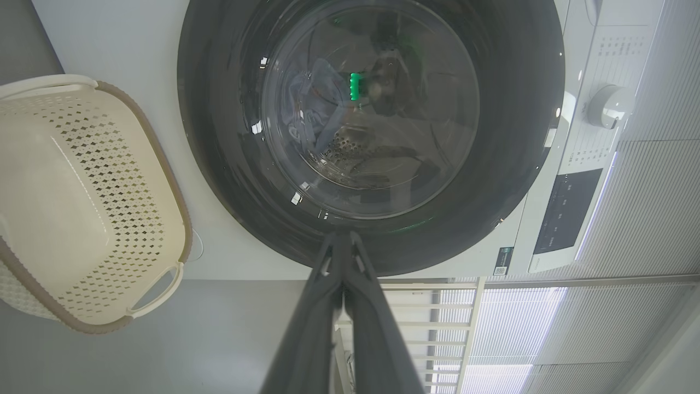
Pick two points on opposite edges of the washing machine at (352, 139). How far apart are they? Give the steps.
Actual span ≈ 65.2 cm
Edge pixels: (187, 139), (617, 139)
Apparent span = 617 - 187 = 430 px
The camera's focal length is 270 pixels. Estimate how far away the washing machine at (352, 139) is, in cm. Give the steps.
Depth = focal length * actual span / apparent span = 270 * 65.2 / 430 = 40.9 cm
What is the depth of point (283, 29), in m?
0.336
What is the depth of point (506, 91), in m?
0.325
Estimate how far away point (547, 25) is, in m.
0.279
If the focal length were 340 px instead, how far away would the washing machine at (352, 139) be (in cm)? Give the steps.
Depth = focal length * actual span / apparent span = 340 * 65.2 / 430 = 51.6 cm
